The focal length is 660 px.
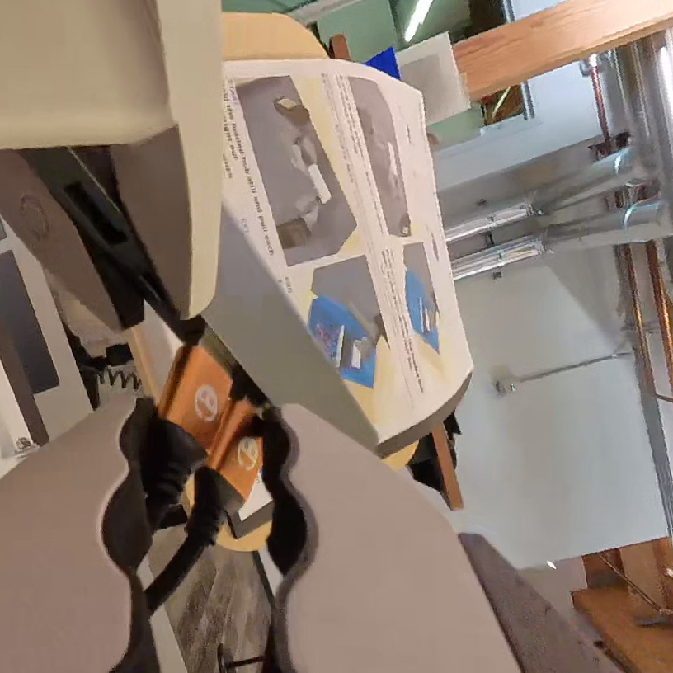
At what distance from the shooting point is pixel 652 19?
113.20 inches

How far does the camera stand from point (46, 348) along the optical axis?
62.9 centimetres

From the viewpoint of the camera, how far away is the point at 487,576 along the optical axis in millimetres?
87

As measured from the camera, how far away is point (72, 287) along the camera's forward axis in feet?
0.419

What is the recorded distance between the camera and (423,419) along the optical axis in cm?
56.1
